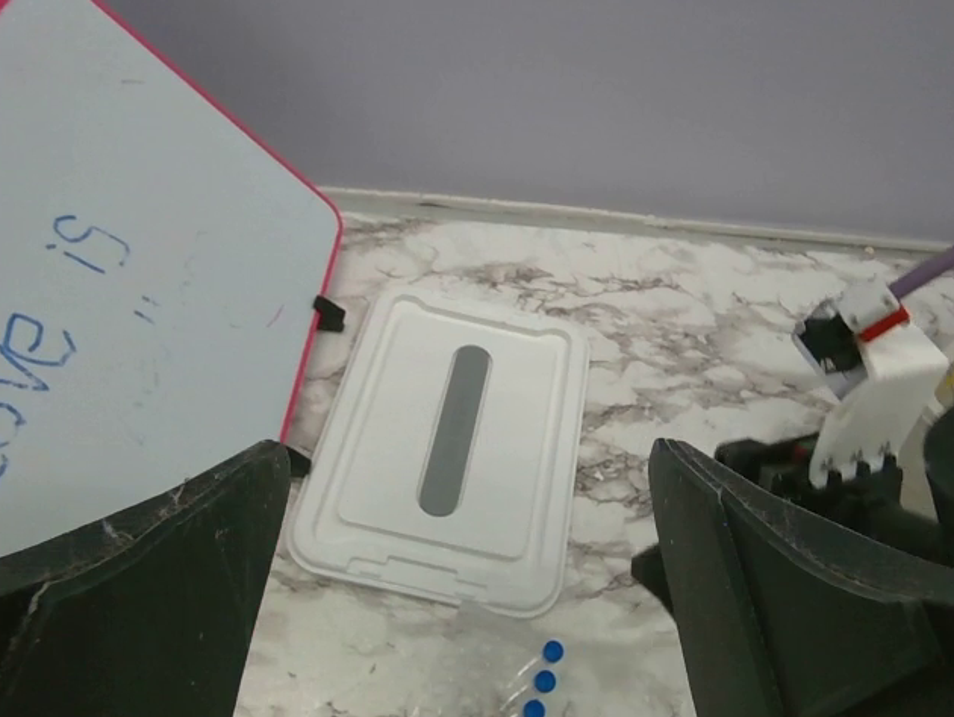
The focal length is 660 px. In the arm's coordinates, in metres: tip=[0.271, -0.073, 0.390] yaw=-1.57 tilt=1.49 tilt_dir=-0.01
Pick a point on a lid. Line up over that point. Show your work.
Lid: pixel (429, 516)
Where the gripper would land: (406, 712)
Offset right in the image ~ 0.006 m
Offset up in the image ~ 0.137 m
Image right, in the arm's axes = (cos(yaw), sin(yaw)) = (cos(-1.57), sin(-1.57)) = (0.001, -1.000)
Image up, in the arm's axes = (-sin(yaw), cos(yaw)) = (1.000, 0.001)
Move = offset right * image right + offset up * image up = 0.006 * (0.001, -1.000) + 0.137 * (1.000, 0.001) = (0.137, -0.006) m
New position = tip + move = (0.271, -0.073) + (0.137, -0.006) = (0.408, -0.079) m
Length of the move = sqrt(0.137**2 + (-0.006)**2) = 0.137 m
Lined up already (within 0.02 m)? 0.137 >= 0.02, so no
